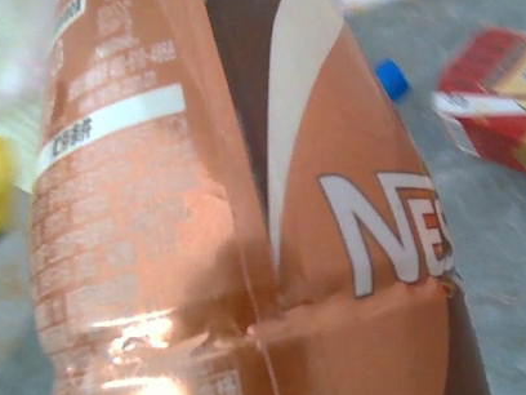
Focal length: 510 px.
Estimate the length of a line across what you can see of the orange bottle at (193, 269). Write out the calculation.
Real span ≈ 5.5 cm
Endpoints: (35, 293), (448, 231)
Span in pixels = √((448 - 35)² + (293 - 231)²) = 418 px
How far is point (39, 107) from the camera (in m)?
0.391
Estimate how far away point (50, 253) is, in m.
0.061
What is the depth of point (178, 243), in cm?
5.6
